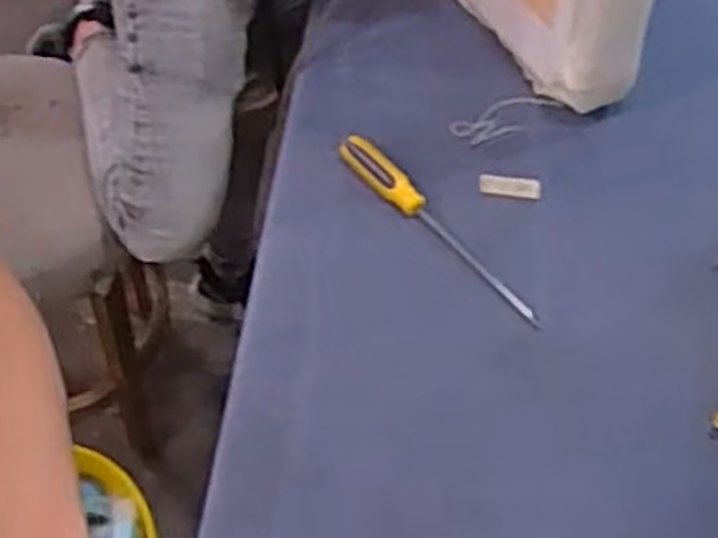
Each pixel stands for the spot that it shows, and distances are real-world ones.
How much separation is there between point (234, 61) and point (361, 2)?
0.658 feet

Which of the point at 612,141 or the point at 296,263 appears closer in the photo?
the point at 296,263

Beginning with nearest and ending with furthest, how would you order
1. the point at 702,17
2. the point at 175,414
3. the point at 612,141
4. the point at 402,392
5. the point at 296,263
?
1. the point at 402,392
2. the point at 296,263
3. the point at 612,141
4. the point at 702,17
5. the point at 175,414

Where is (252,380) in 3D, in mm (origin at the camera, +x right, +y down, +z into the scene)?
(-99, 104, 965)

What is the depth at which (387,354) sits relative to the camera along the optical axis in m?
0.984

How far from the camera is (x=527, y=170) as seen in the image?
1138 mm

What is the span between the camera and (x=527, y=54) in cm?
126.9

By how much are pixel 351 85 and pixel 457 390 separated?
443 mm

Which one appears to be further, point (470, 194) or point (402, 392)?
point (470, 194)

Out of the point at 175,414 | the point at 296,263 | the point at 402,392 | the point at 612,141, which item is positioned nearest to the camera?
the point at 402,392

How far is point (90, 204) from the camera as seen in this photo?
1330mm

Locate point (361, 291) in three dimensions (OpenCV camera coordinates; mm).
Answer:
(2, 22, 1030)

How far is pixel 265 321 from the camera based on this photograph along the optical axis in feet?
3.315

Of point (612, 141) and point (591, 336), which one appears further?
point (612, 141)

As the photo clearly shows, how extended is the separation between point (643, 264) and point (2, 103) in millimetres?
885

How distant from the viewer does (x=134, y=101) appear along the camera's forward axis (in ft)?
4.042

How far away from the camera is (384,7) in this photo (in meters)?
1.367

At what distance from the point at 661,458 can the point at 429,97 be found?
51.9cm

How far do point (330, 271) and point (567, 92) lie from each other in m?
0.352

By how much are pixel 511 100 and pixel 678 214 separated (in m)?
0.239

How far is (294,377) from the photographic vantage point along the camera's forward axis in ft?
3.183

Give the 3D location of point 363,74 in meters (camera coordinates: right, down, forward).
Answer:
(0.005, -0.235, 1.255)

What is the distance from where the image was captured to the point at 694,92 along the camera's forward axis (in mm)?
1215
